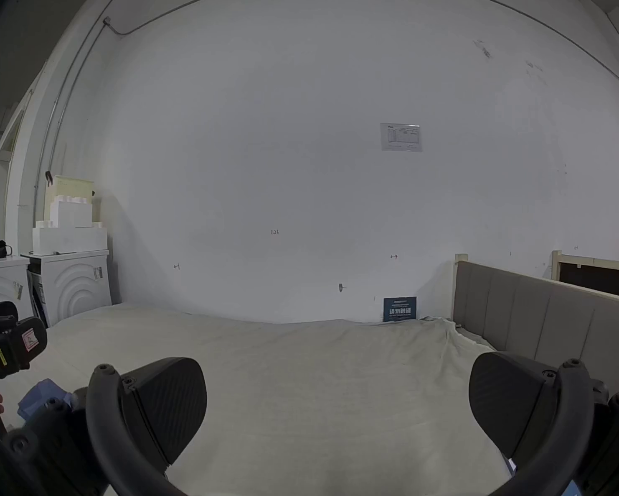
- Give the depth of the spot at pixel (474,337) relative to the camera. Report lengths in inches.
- 28in
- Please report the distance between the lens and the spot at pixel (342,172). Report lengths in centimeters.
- 116cm
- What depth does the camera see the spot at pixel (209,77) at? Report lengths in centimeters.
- 124cm
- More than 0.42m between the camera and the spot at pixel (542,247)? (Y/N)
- Y
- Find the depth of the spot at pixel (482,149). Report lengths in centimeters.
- 103cm
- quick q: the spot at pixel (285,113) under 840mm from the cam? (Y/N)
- N
